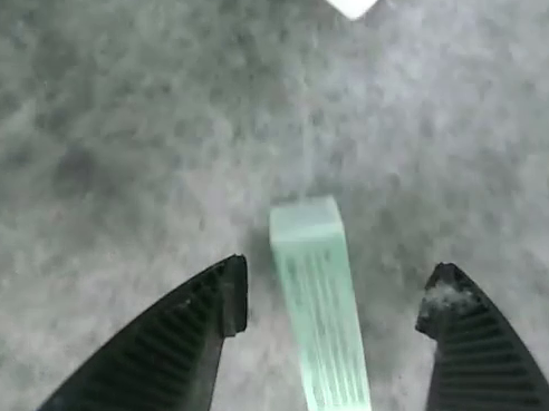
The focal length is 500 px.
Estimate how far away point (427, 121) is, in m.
0.117
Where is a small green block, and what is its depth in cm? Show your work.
Position in the image: (323, 370)
Endpoints: (291, 325), (358, 314)
Apparent span = sqrt((358 - 291)^2 + (325 - 314)^2) = 68 px
Actual span: about 1.6 cm
Distance from the camera = focal length * actual span / apparent span = 500 * 1.6 / 68 = 11.8 cm
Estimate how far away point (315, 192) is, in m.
0.122
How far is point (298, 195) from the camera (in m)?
0.122
